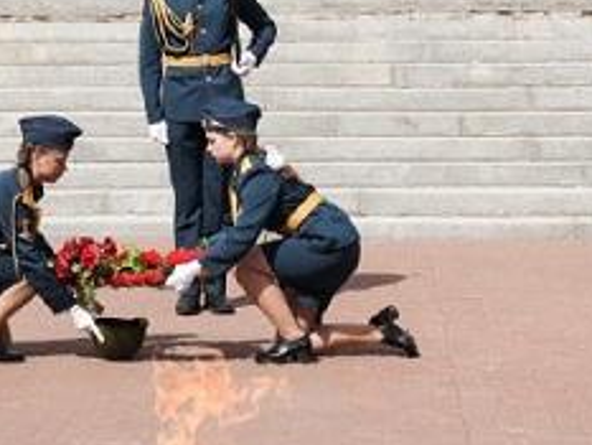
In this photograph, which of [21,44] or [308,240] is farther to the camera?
[21,44]

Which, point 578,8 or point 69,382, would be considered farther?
point 578,8

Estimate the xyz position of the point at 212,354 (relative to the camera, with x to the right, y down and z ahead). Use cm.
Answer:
(-37, 59, 1152)

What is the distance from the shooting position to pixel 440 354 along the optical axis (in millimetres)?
11532

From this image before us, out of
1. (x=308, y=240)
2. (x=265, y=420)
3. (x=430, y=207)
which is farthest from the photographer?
(x=430, y=207)

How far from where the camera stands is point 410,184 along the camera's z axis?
17705 mm

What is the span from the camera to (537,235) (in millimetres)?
16837

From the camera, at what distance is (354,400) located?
1025cm

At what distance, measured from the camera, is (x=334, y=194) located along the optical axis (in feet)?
56.5

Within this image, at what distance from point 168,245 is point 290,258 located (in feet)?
16.3

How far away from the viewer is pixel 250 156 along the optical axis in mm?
11242

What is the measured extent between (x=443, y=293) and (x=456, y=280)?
601mm

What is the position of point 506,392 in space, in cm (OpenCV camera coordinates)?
(85, 69, 1042)

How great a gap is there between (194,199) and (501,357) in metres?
2.95

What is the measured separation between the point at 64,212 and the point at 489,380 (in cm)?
690

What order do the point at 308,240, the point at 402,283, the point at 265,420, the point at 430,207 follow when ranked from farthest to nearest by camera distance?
the point at 430,207 > the point at 402,283 > the point at 308,240 > the point at 265,420

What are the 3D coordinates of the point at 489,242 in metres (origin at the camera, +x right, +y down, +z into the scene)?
(1.24, 0.13, 16.67)

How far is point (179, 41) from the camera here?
45.5 ft

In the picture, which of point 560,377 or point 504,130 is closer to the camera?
point 560,377

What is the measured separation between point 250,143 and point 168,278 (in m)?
0.76

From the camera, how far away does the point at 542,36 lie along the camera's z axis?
64.4ft

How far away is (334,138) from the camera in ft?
59.1

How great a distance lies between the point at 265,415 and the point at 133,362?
1560mm
